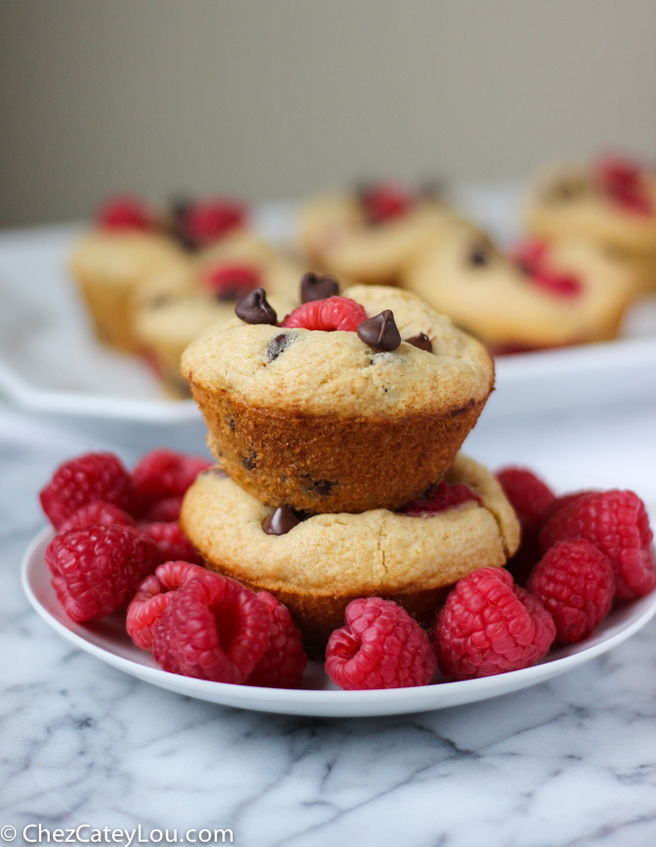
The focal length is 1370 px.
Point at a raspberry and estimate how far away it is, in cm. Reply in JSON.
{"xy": [491, 627], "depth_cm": 27.9}
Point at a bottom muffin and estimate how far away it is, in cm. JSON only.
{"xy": [351, 550], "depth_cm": 29.4}
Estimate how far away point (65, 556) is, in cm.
29.6
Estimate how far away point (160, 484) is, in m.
0.35
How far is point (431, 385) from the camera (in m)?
0.29
